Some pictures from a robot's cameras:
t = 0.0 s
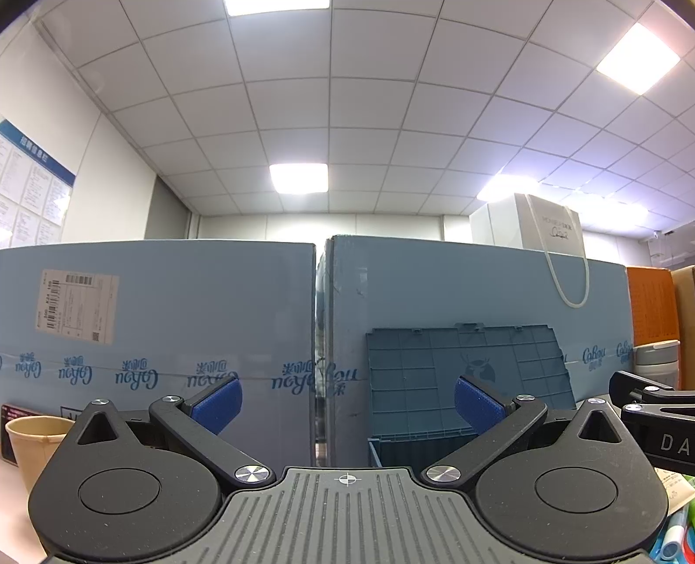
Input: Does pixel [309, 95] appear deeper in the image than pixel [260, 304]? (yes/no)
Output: yes
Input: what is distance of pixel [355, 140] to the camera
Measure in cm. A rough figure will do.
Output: 271cm
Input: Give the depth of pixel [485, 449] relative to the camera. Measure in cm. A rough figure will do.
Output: 7cm
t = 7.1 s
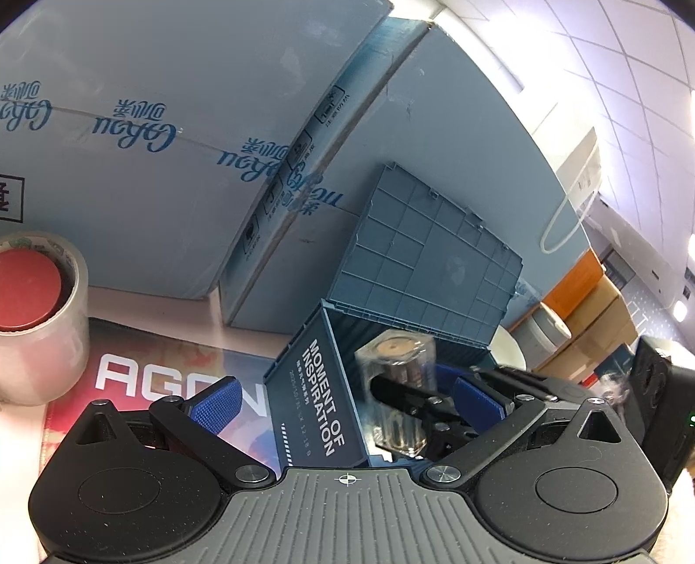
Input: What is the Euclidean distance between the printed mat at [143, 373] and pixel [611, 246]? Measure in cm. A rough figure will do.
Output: 731cm
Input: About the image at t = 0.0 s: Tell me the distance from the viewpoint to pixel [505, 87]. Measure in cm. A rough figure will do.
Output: 185cm
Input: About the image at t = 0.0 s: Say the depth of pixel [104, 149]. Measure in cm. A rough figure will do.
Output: 200cm
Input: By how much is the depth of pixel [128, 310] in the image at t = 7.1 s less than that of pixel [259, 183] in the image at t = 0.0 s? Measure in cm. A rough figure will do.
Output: 321cm
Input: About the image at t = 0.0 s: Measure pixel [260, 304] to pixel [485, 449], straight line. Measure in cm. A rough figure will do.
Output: 27cm
